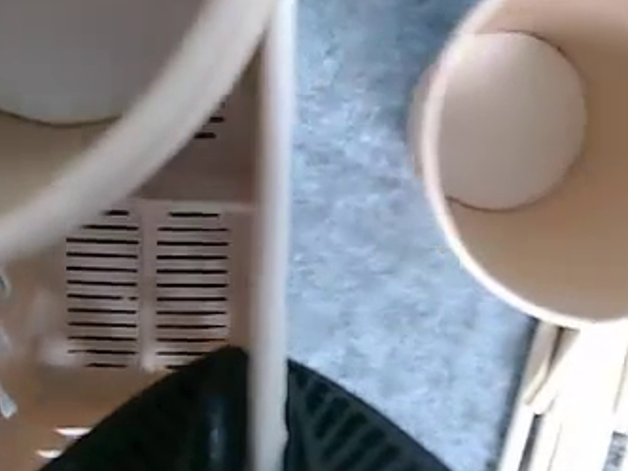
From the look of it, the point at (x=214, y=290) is 0.242 metres from the camera.
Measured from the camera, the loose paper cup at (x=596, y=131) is 0.242 metres away.
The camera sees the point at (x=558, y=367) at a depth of 0.255 metres.
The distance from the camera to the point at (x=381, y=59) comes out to 0.248 metres.
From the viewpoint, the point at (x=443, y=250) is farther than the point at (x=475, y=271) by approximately 0.090 metres.
